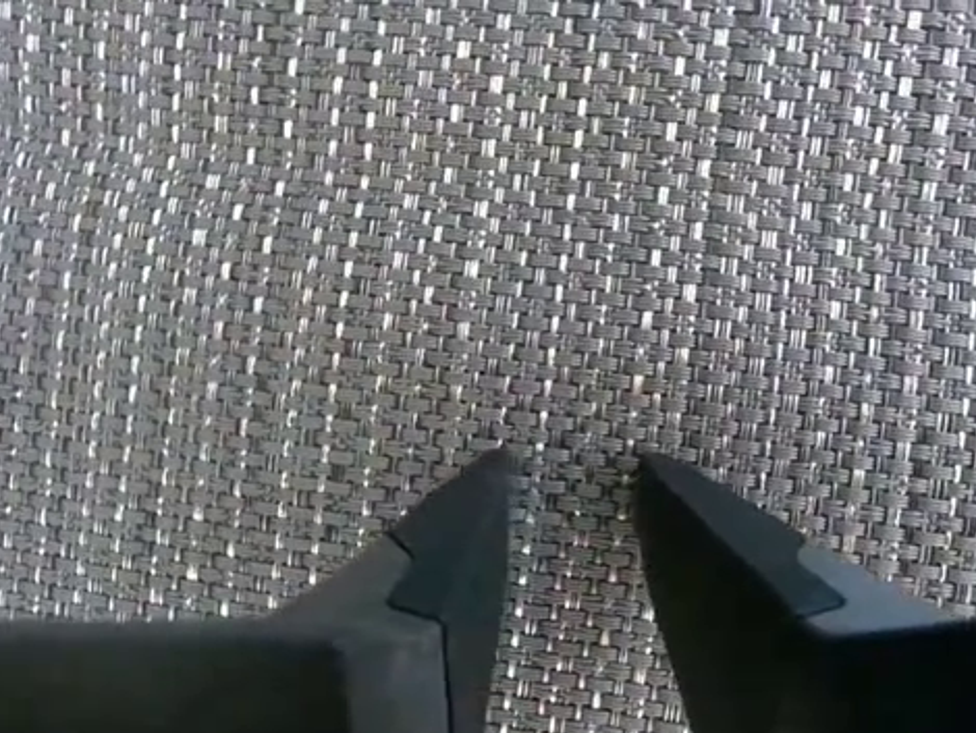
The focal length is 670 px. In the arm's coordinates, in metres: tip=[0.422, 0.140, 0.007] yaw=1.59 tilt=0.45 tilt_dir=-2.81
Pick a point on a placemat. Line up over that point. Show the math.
Placemat: pixel (493, 208)
Spot straight below the gripper: (596, 490)
Error right in the picture ~ -0.017 m
Error up in the picture ~ 0.046 m
Picture right, in the arm's axes = (cos(yaw), sin(yaw)) = (cos(1.59), sin(1.59)) = (-0.019, 1.000)
Picture up, in the arm's axes = (-sin(yaw), cos(yaw)) = (-1.000, -0.019)
Move = error right * picture right + error up * picture up = -0.017 * (-0.019, 1.000) + 0.046 * (-1.000, -0.019) = (-0.046, -0.018) m
Goal = tip + move = (0.422, 0.140) + (-0.046, -0.018) = (0.376, 0.122) m
Distance to move = sqrt((-0.046)**2 + (-0.018)**2) = 0.049 m
Lined up already (within 0.02 m)? 0.049 >= 0.02, so no
